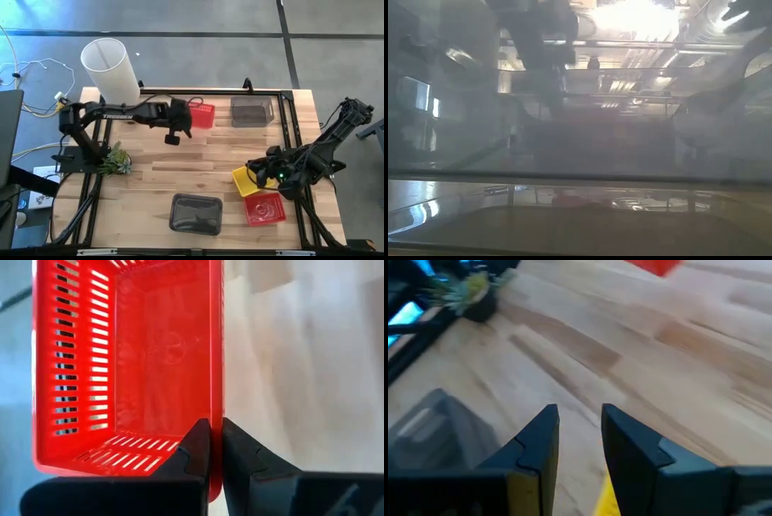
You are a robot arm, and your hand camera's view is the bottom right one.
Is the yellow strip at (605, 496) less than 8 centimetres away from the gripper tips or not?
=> no
